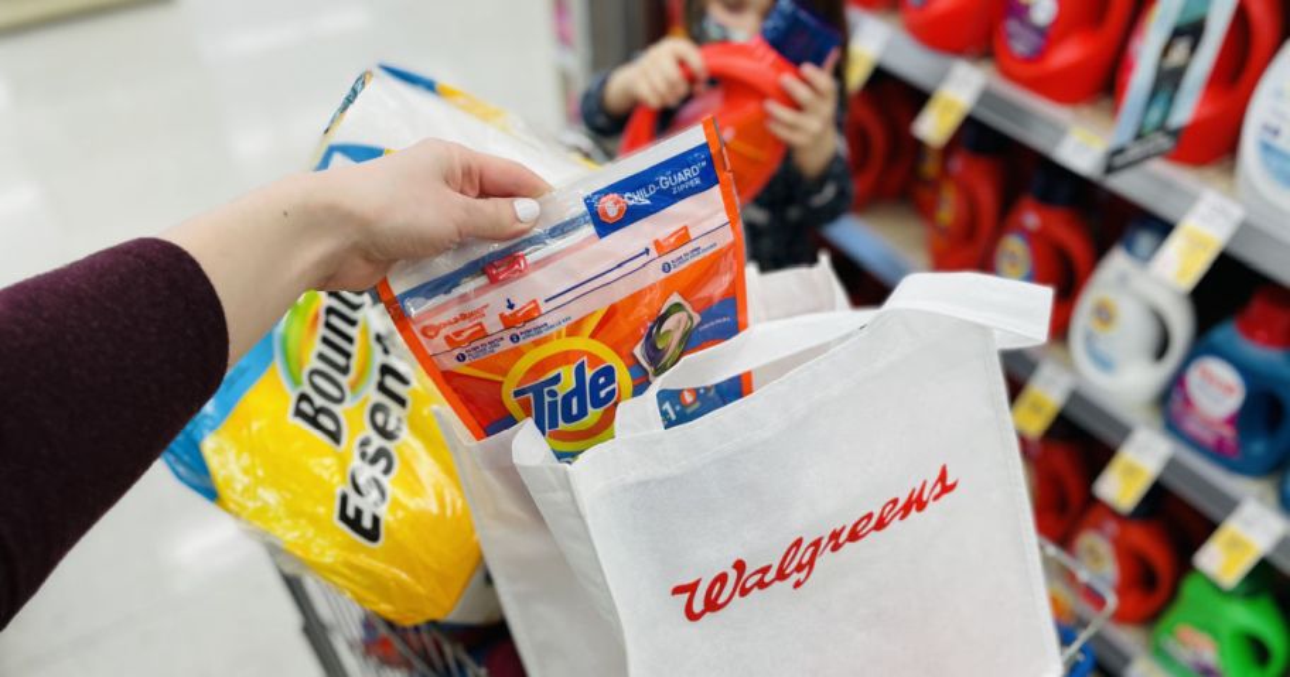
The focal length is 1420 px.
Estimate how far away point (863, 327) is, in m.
1.029
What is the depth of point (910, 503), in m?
1.047
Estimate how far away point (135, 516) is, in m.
2.285
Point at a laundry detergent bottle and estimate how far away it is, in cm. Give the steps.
Position in the image: (1130, 321)
Edge pixels: (1125, 403), (1139, 218)
Size in pixels = sqrt((1139 - 1125)**2 + (403 - 218)**2) = 186 px
True size ~ 22.5 cm
Distance from the camera = focal length * true size / size in pixels = 1420 * 22.5 / 186 = 171.8 cm
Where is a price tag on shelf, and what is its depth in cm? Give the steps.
Position in the image: (1197, 240)
Edge pixels: (1166, 280), (1231, 199)
Size in pixels = sqrt((1231 - 1166)**2 + (280 - 199)**2) = 104 px
True size ~ 11.1 cm
Distance from the camera = focal length * true size / size in pixels = 1420 * 11.1 / 104 = 151.6 cm
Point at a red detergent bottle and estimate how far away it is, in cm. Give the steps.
Position in the image: (1048, 242)
Edge pixels: (1043, 164), (1055, 337)
Size in pixels = sqrt((1055 - 1043)**2 + (337 - 164)**2) = 173 px
True size ~ 22.4 cm
Distance from the camera = focal length * true size / size in pixels = 1420 * 22.4 / 173 = 183.9 cm
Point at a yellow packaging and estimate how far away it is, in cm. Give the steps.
Position in the image: (340, 458)
Edge pixels: (258, 345), (453, 616)
Size in pixels = sqrt((453 - 258)**2 + (616 - 345)**2) = 334 px
True size ~ 27.5 cm
Distance from the camera = focal length * true size / size in pixels = 1420 * 27.5 / 334 = 116.9 cm
